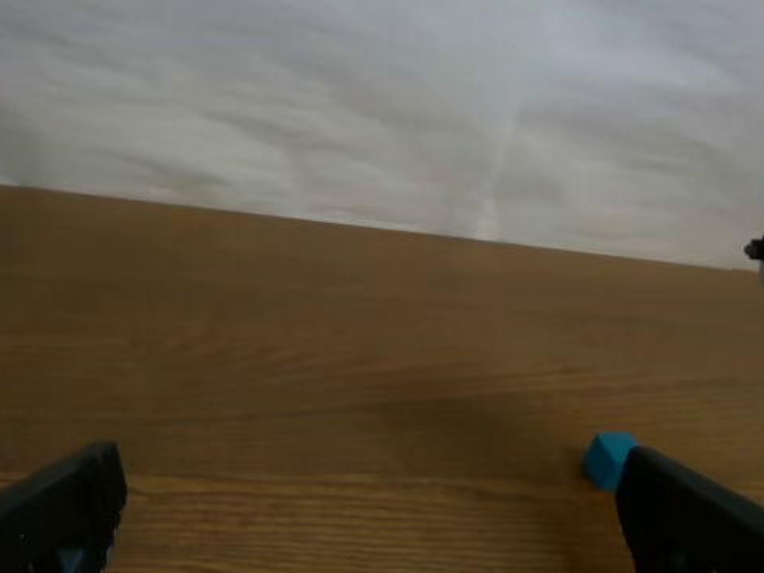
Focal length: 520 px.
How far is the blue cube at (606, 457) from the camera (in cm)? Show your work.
Real size ≈ 3.7 cm
Edge pixels: (595, 482), (618, 433)
Apparent size = √((618 - 595)² + (482 - 433)²) = 54 px
Distance from the camera = focal length · real size / apparent size = 520 · 3.7 / 54 = 35.6 cm
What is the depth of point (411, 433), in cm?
35.5
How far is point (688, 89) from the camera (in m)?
0.61
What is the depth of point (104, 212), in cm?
56.1
